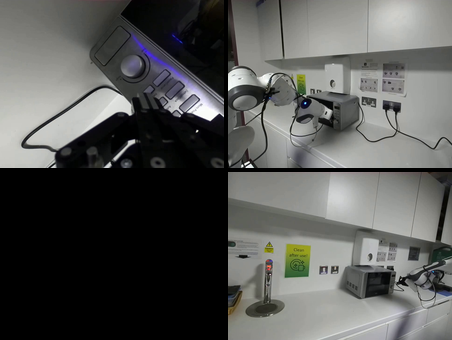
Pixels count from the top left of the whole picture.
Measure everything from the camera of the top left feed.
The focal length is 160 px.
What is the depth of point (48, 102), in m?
0.302
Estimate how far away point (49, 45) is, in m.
0.209
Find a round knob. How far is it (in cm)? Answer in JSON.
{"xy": [132, 66], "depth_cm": 21.0}
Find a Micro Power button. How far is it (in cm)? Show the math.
Position in the image: (189, 103)
Opposite edges: (181, 110), (197, 96)
Apparent size = sqrt((197 - 181)^2 + (110 - 96)^2) = 21 px
Real size ≈ 2.3 cm
Depth = focal length * real size / apparent size = 160 * 2.3 / 21 = 17.5 cm
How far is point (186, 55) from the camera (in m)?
0.192
